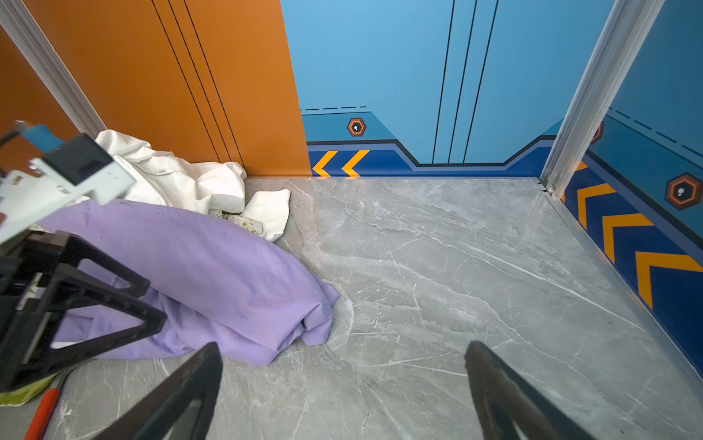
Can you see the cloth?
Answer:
Yes.
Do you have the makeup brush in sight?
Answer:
No.
